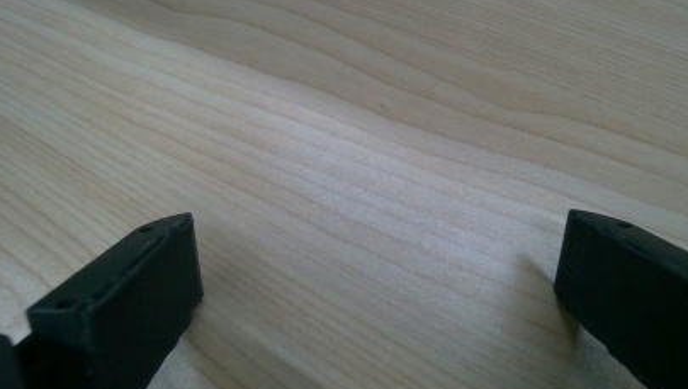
Is pixel <138, 284> set back farther from the camera than pixel <289, 318>? Answer in JSON.
Answer:
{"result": false}
What's the distance to pixel <129, 55> from the camera position? I need it in meters. Answer in JSON.
Answer:
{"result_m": 0.137}
the depth at pixel <16, 259>? I need it in meters. Answer in JSON.
Answer:
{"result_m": 0.102}
Which is at less depth: pixel <500, 70> or pixel <478, 253>? Answer in JSON.
Answer:
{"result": "pixel <478, 253>"}
Does pixel <588, 320> sit beyond the 0.1 meters mark from the camera? Answer in JSON.
Answer:
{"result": false}
